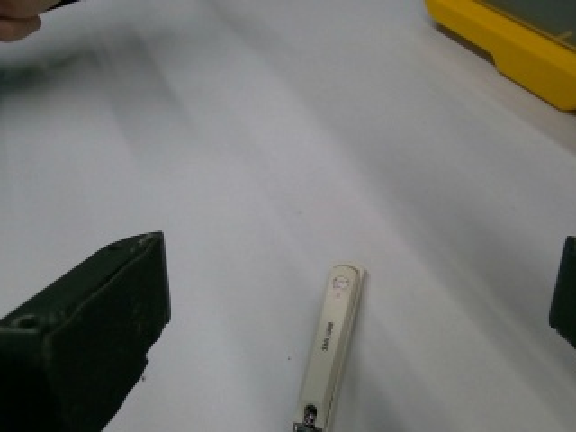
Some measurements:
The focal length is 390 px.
Seen from the camera, which is farther off, pixel 71,240 or pixel 384,371?

Pixel 71,240

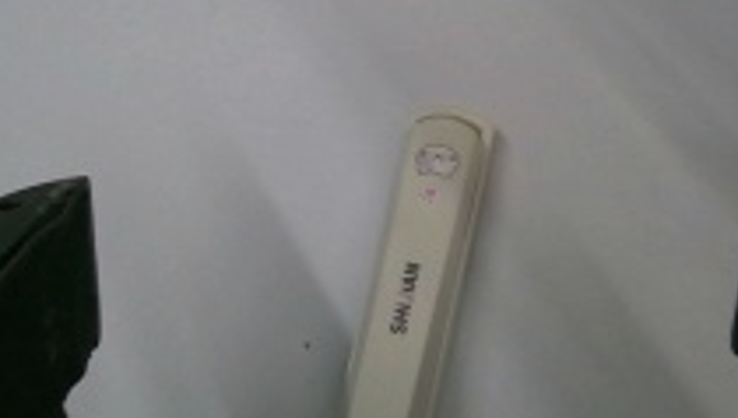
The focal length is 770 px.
Seen from the camera, which is farther off, the cream nail clipper at 412,324 or pixel 490,54?

Pixel 490,54

